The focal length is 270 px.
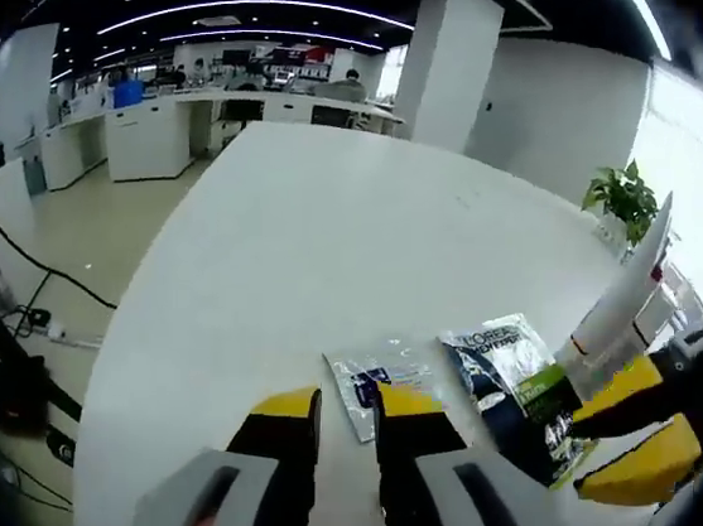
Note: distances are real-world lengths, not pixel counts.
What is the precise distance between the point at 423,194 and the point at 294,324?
1.115ft

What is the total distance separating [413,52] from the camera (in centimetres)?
214.5

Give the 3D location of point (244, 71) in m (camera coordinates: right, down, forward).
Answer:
(-1.891, -3.466, 3.593)

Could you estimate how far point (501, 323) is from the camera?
0.672 ft

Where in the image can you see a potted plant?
(619, 193)

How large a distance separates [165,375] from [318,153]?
1.615ft

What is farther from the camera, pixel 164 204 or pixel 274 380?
pixel 164 204

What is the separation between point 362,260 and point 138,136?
253.5 cm

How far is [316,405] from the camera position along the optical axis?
0.092m

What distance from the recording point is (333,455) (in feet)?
0.352

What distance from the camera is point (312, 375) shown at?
0.469 ft

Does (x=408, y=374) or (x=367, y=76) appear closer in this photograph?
(x=408, y=374)

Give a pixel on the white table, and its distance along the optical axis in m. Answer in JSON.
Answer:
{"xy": [306, 225], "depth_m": 0.270}

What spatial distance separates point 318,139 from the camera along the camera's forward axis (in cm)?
62.5

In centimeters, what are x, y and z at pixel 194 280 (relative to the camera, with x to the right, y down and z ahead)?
(-11.9, 1.3, 17.8)

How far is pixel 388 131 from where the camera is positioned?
236.6cm

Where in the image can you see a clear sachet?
(394, 363)

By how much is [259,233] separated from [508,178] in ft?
3.242

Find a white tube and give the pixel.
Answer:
(621,307)

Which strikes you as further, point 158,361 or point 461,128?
point 461,128

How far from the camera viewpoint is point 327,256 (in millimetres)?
235
